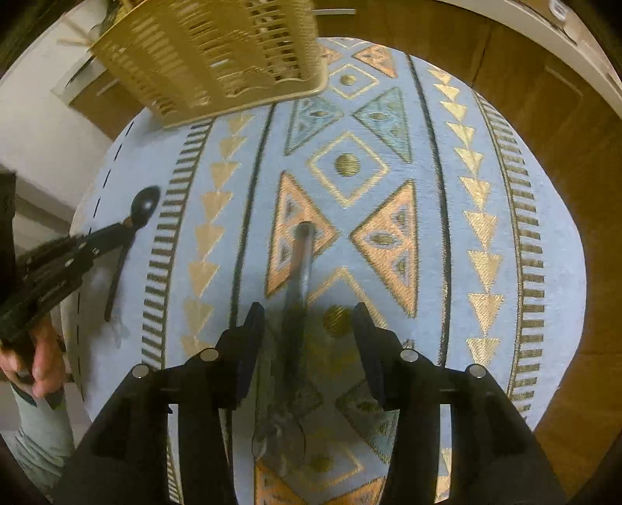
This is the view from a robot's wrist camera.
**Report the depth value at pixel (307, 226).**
15.0 centimetres.

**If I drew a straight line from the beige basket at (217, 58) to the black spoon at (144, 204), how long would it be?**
14.2 centimetres.

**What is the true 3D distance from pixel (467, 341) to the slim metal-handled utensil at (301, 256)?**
11.9 centimetres.

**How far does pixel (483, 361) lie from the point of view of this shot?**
11.0 centimetres.

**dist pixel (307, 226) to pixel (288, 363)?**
8.5 centimetres.

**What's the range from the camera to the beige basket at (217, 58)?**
13.0 centimetres.

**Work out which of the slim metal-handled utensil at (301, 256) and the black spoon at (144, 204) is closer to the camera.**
The slim metal-handled utensil.

